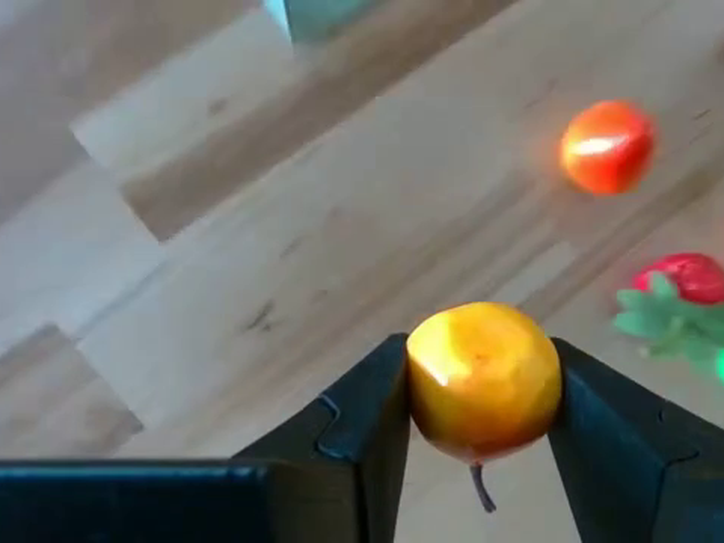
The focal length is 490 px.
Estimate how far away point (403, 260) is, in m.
0.168
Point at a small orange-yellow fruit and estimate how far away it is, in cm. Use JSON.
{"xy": [483, 376], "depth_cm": 8.3}
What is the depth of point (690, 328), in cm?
16.5
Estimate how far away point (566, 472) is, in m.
0.086
